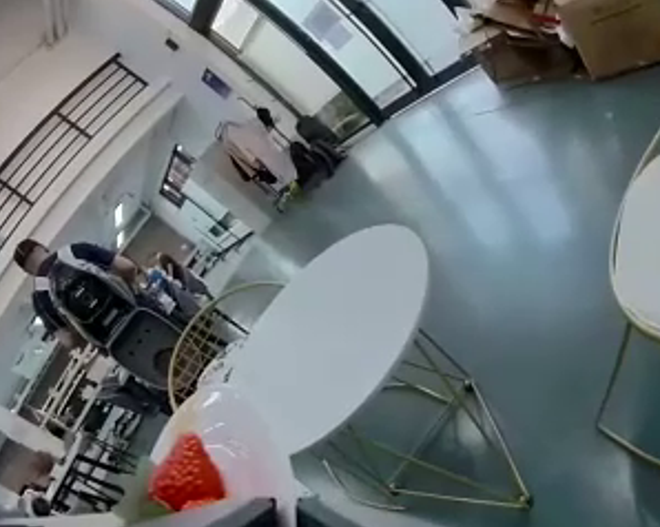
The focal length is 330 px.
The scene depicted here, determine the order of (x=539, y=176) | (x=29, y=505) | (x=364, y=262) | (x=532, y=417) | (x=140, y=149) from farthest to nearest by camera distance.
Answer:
(x=140, y=149)
(x=539, y=176)
(x=532, y=417)
(x=364, y=262)
(x=29, y=505)

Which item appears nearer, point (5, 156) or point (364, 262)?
point (364, 262)

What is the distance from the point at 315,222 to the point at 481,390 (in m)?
2.92

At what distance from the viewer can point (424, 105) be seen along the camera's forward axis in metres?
3.50

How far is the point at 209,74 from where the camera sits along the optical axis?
170.14 inches

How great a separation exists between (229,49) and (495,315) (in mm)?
4826

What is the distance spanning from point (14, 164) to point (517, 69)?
18.907 feet

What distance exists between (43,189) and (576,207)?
18.341 ft

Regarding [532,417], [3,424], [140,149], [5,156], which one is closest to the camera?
[532,417]

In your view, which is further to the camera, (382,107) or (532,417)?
(382,107)

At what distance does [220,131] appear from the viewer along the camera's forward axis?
182.30 inches

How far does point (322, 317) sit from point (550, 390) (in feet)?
2.31

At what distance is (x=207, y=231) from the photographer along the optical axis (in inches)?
283.95

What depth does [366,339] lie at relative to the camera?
17.32 inches

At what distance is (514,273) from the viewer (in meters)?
1.22

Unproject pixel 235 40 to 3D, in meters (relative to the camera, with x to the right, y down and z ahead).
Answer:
(-1.172, -3.078, 4.223)

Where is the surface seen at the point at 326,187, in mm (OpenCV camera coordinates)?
(-34, -953, 4243)

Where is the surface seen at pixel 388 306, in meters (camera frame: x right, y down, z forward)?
(0.081, 0.058, 0.460)

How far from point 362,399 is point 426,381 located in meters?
0.88

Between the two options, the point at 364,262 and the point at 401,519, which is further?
the point at 401,519

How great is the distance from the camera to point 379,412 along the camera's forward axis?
1175mm

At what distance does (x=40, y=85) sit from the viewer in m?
3.80

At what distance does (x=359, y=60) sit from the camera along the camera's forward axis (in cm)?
373.7
